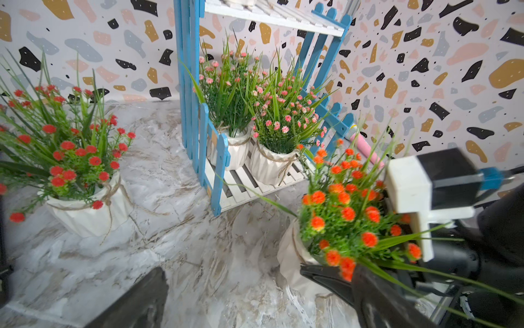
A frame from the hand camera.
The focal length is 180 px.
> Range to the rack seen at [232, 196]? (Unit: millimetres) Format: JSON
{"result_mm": 364}
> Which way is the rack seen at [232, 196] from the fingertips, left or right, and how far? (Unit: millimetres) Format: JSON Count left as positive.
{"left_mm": 53}
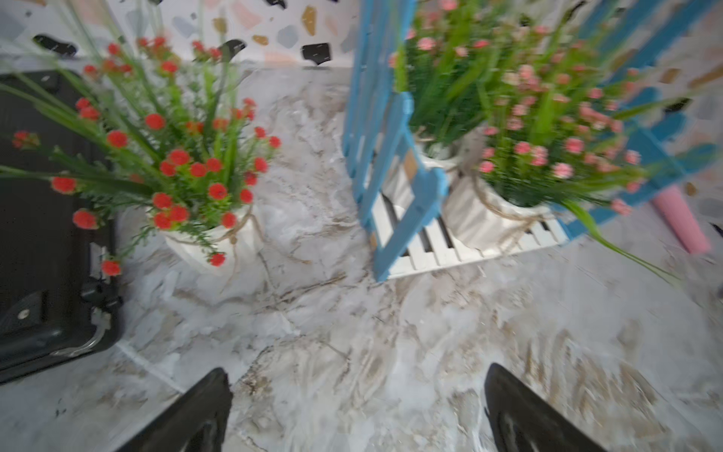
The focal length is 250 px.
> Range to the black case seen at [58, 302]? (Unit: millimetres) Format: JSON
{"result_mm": 187}
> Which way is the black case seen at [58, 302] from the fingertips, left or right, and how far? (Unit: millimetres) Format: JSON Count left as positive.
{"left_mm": 222}
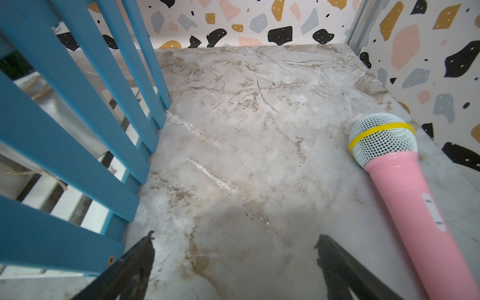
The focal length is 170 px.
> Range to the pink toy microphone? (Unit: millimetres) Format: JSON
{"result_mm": 149}
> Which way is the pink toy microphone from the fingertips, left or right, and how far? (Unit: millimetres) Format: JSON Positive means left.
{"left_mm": -128}
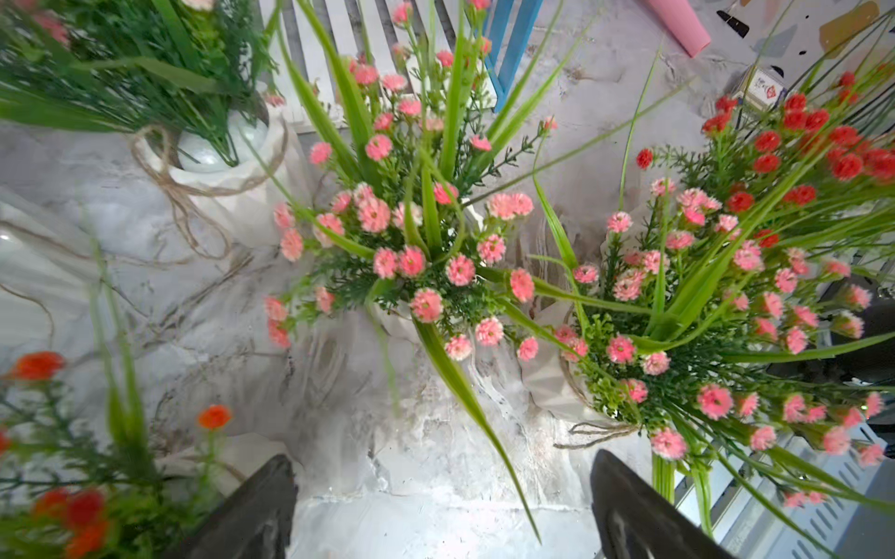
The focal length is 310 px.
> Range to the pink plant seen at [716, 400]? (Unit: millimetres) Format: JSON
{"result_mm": 108}
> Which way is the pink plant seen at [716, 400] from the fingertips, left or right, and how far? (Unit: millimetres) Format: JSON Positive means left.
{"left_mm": -95}
